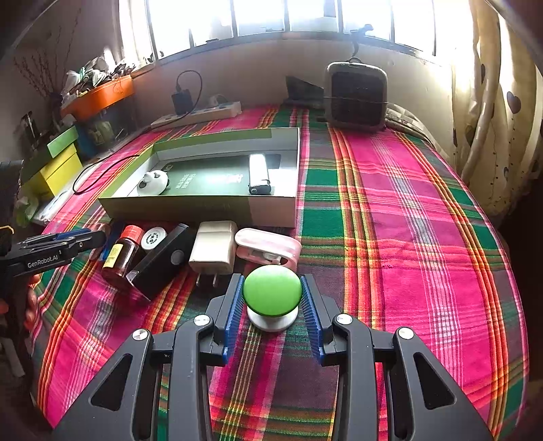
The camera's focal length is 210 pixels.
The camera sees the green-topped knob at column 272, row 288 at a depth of 10.6 cm.
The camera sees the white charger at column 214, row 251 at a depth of 14.9 cm.
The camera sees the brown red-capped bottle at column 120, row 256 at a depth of 14.0 cm.
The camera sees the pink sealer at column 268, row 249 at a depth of 14.3 cm.
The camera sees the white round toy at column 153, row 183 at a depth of 23.0 cm.
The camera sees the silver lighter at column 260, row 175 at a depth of 22.4 cm.
